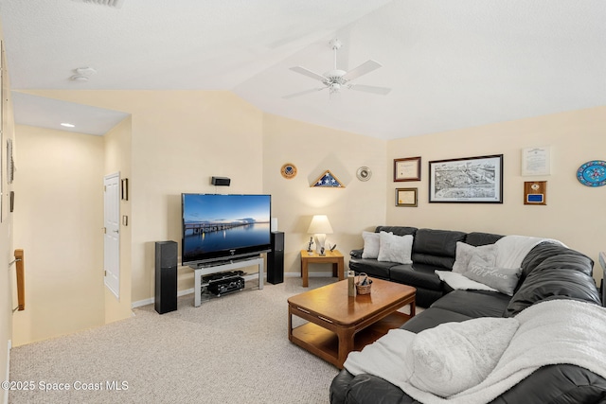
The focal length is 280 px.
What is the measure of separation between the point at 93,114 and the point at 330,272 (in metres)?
4.06

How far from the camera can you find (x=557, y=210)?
359 cm

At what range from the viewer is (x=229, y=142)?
4320 millimetres

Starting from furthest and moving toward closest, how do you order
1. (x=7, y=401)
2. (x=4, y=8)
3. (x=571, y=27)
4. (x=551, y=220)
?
(x=551, y=220) → (x=571, y=27) → (x=7, y=401) → (x=4, y=8)

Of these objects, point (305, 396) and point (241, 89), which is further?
point (241, 89)

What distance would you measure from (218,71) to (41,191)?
328 centimetres

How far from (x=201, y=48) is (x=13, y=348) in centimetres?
318

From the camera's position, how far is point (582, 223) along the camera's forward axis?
3418 millimetres

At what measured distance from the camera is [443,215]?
459cm

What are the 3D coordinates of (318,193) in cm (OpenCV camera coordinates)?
(27, -15, 496)

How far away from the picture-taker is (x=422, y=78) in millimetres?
3254

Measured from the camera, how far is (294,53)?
2.99 meters

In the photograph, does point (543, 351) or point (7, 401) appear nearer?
point (543, 351)

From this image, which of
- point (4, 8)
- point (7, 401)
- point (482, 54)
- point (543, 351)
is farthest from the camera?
point (482, 54)

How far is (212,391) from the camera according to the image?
2047 mm

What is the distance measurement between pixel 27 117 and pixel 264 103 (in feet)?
10.0

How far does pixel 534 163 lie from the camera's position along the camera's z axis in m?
3.74

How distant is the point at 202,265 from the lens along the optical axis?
3.71 meters

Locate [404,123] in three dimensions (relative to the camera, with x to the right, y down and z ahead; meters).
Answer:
(1.61, -1.24, 4.50)

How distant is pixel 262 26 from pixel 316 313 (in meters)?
2.43

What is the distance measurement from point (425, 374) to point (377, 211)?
419cm

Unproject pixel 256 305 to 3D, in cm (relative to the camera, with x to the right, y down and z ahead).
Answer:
(-60, 132, 363)

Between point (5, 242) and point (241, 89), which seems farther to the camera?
point (241, 89)
